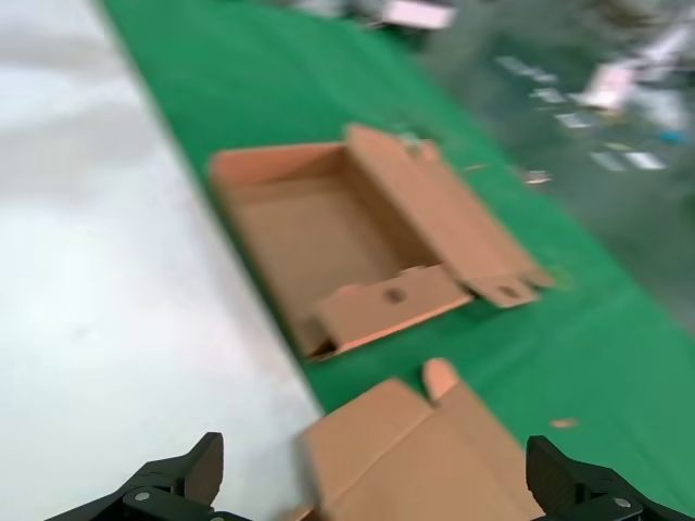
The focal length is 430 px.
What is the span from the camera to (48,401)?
285 millimetres

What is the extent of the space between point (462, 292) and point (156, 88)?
468 millimetres

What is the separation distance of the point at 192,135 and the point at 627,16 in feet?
18.513

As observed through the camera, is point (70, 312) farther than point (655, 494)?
No

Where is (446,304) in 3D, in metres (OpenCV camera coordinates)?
(0.097, 0.041, 0.425)

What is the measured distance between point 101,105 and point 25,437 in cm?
38.6

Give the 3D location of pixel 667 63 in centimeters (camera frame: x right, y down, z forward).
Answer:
(333.8, -210.4, 442.3)

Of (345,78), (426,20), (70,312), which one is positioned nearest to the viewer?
(70,312)

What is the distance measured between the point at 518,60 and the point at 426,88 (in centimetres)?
329.1

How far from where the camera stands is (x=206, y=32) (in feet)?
2.282

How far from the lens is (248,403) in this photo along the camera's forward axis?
1.095ft

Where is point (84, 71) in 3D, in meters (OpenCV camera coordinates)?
(-0.332, -0.241, 0.526)

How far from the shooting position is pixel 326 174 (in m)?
0.567

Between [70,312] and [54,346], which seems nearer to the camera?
[54,346]

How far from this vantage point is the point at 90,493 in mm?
262

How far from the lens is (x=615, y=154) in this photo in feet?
9.988

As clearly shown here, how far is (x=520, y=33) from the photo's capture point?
13.268 feet

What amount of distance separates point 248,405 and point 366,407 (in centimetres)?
9.5

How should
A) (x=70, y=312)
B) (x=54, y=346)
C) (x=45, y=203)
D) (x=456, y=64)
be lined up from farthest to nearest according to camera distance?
(x=456, y=64) > (x=45, y=203) > (x=70, y=312) > (x=54, y=346)

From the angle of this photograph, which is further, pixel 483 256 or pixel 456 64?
pixel 456 64

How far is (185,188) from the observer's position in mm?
461

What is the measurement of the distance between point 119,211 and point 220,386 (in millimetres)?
204

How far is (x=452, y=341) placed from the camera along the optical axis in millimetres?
470
